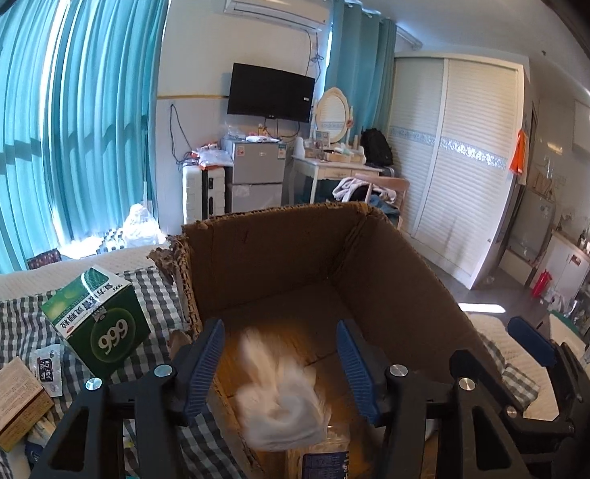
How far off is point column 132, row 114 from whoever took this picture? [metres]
1.400 metres
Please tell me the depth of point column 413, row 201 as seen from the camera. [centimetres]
230.0 centimetres
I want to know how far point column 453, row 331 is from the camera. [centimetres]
20.9 centimetres
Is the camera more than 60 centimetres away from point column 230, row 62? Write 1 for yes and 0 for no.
1
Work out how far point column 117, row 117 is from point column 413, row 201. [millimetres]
2729 millimetres
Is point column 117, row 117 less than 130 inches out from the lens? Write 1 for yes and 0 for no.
1
